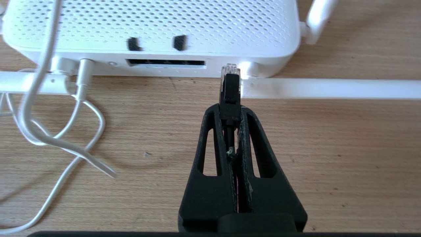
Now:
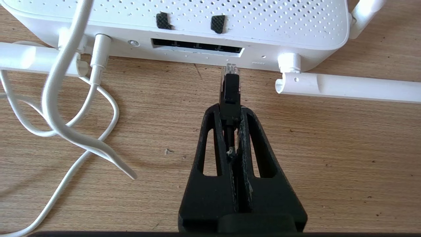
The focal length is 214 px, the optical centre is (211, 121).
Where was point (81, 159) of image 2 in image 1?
[73, 164]
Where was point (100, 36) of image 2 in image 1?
[84, 60]
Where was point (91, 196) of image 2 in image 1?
[82, 195]
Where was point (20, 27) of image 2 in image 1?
[25, 56]
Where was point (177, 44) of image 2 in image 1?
[150, 62]
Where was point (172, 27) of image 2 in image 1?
[140, 49]
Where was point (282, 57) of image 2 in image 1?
[241, 66]
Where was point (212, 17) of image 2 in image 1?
[174, 37]
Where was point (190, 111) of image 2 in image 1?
[166, 118]
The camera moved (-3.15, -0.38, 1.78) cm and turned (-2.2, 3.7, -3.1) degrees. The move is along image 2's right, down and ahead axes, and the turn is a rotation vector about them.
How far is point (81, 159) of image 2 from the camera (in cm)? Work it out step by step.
Match in image 1: (73, 164)
Lens distortion: small
Corrected for the turn = (73, 164) rotated by (2.2, -3.7, 3.1) degrees = (52, 149)
Shift in x = 52 - 81 = -29 px
Pixels from centre = 52 - 211 = -159 px
Depth = (focal length * move right - pixels from centre * move ahead) / shift = (214 * (-3.15) - (-159) * 1.78) / (-29) = (-674.1 - (-283.02)) / (-29) = -391.08 / (-29) = 13.5 cm
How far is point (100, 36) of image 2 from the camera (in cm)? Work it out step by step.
Match in image 1: (84, 60)
Lens distortion: small
Corrected for the turn = (84, 60) rotated by (2.2, -3.7, 3.1) degrees = (67, 41)
Shift in x = 67 - 100 = -33 px
Pixels from centre = 67 - 211 = -144 px
Depth = (focal length * move right - pixels from centre * move ahead) / shift = (214 * (-3.15) - (-144) * 1.78) / (-33) = (-674.1 - (-256.32)) / (-33) = -417.78 / (-33) = 12.7 cm
